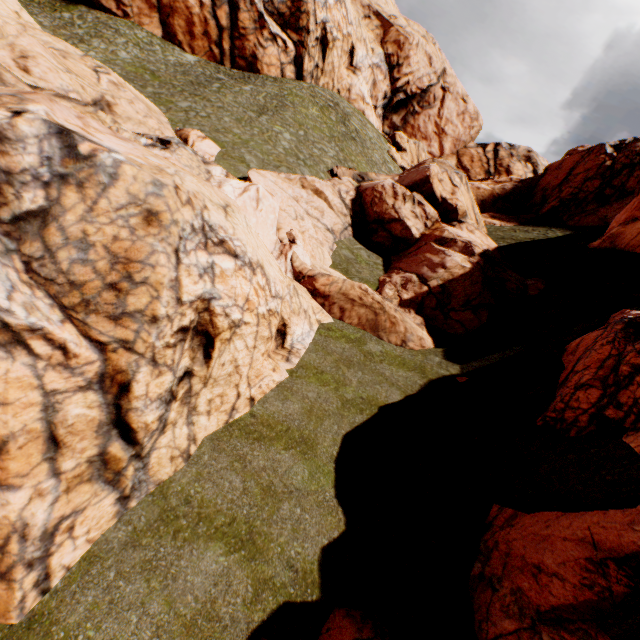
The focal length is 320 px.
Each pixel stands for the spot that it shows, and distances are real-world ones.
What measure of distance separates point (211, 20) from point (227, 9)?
6.71 ft

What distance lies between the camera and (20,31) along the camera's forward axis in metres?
15.8

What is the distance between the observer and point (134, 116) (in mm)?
18438

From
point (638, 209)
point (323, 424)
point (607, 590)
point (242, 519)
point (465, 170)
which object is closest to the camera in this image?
point (607, 590)

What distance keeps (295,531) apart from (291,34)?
1955 inches

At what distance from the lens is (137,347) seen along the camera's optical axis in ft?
22.5

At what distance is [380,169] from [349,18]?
23.3 metres

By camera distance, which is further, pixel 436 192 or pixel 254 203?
pixel 436 192

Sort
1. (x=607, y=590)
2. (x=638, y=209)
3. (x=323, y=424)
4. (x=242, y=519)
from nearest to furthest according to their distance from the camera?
(x=607, y=590) < (x=242, y=519) < (x=323, y=424) < (x=638, y=209)

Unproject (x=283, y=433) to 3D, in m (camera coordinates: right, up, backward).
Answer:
(-1.18, -3.67, -10.35)

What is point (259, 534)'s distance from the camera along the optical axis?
8047mm

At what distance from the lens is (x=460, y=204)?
2598 cm

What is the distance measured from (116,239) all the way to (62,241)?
99 cm

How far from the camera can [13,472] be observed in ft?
19.0

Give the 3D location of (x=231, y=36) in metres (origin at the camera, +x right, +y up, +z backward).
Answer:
(-9.87, 31.62, -35.69)

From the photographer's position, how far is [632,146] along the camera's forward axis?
112 feet

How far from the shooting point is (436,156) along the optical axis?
214ft

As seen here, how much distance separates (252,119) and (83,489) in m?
31.0

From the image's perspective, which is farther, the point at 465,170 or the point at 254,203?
the point at 465,170

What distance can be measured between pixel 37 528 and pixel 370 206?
2414 centimetres

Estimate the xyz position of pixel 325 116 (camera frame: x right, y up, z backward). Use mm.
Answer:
(640, 23669, -37219)

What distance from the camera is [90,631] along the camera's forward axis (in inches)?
241

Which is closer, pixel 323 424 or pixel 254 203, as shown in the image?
pixel 323 424
